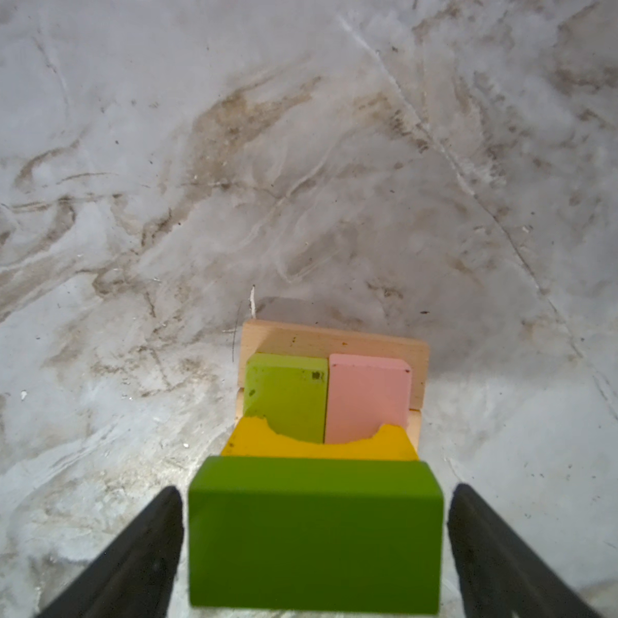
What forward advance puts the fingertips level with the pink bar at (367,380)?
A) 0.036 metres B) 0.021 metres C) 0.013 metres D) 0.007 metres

A) 0.036 metres

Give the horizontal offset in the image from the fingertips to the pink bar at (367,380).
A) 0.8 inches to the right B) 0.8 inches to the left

A) 0.8 inches to the right

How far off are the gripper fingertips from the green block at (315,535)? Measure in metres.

0.014 metres.

